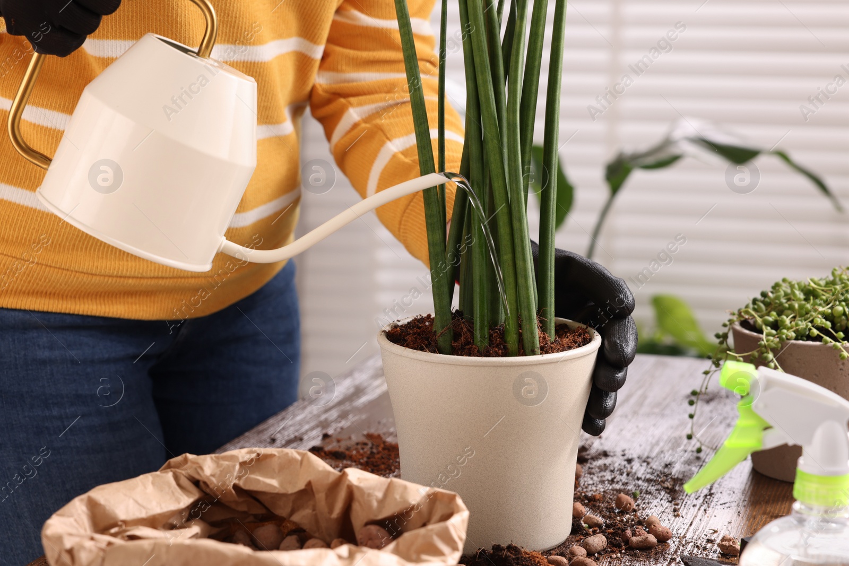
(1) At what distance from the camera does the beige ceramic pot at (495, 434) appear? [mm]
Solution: 775 mm
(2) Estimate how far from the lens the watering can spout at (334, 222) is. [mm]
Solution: 772 mm
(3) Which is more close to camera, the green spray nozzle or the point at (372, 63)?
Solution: The green spray nozzle
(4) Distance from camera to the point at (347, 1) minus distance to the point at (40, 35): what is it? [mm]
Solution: 357 mm
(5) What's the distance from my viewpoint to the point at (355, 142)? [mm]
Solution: 1075 mm
